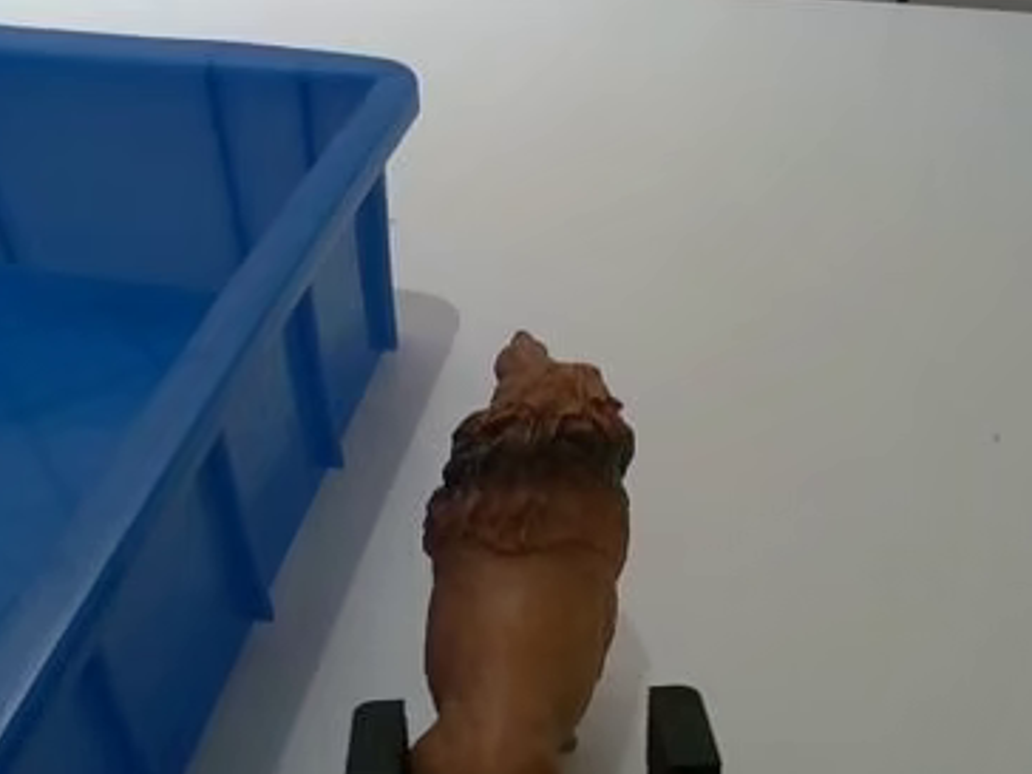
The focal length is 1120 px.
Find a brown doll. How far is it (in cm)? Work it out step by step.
Pixel: (523, 548)
Edge pixels: (427, 647), (609, 657)
Span in the image = sqrt((609 - 427)**2 + (657 - 647)**2) = 182 px
True span ~ 2.8 cm
Distance from the camera = focal length * true span / span in the image = 1120 * 2.8 / 182 = 17.2 cm
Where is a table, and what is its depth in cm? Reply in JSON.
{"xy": [1013, 335], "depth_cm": 30.9}
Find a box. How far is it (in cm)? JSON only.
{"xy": [24, 46], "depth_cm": 27.6}
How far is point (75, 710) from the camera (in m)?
0.159
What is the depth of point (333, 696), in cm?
22.3
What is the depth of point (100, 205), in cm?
30.3
